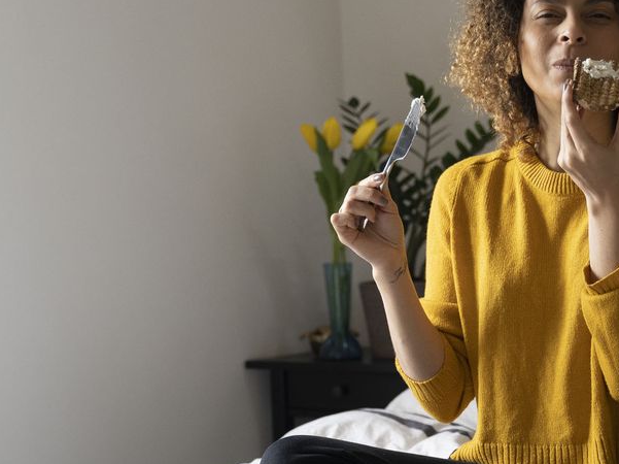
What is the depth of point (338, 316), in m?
3.184
